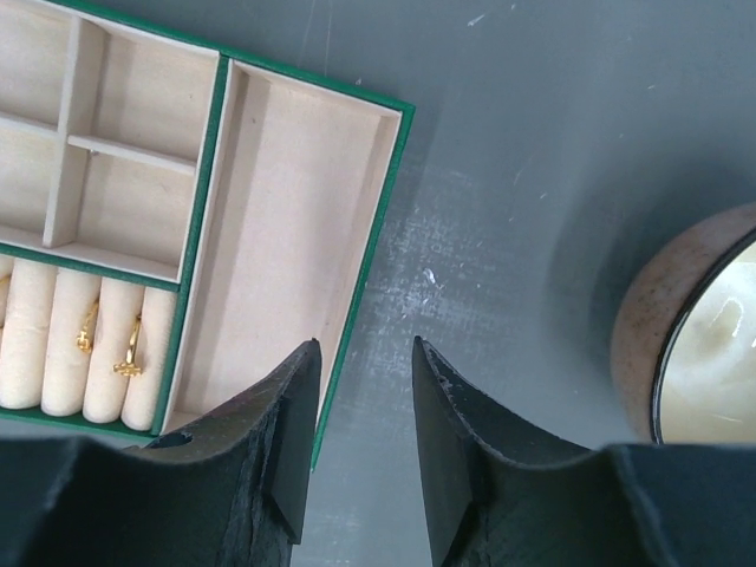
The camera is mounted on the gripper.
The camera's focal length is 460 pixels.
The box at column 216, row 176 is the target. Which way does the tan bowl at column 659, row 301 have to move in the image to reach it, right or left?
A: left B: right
A: left
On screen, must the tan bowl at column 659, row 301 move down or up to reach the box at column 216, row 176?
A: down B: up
B: up
